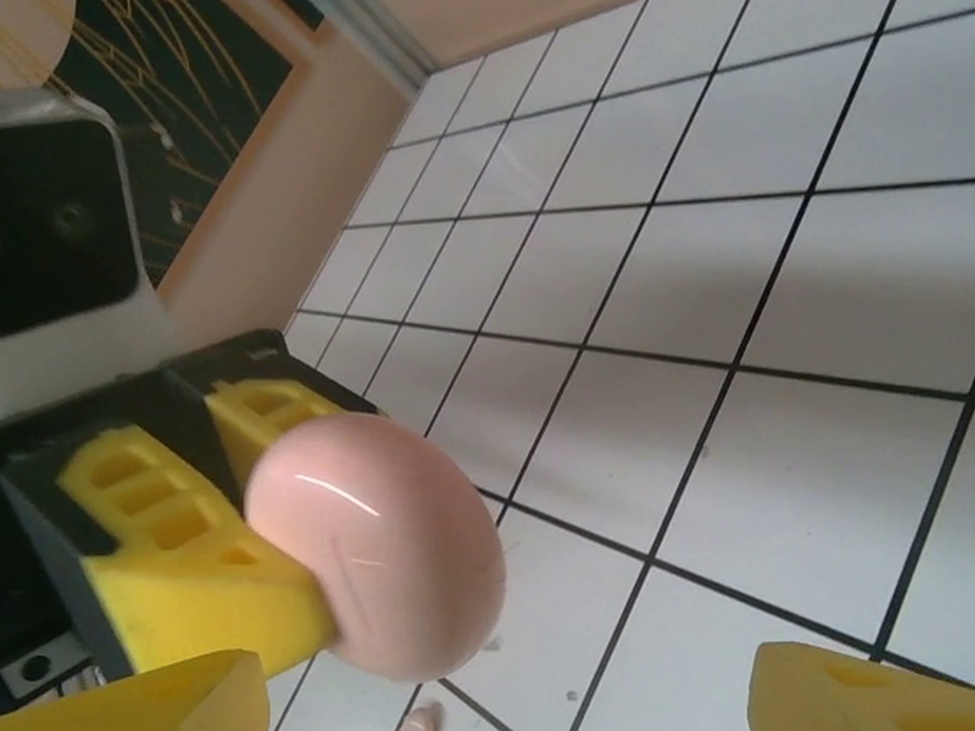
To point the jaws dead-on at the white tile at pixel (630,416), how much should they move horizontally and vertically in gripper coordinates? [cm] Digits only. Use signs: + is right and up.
6.8, -8.2
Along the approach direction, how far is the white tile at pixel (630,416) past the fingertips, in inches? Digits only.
10.1
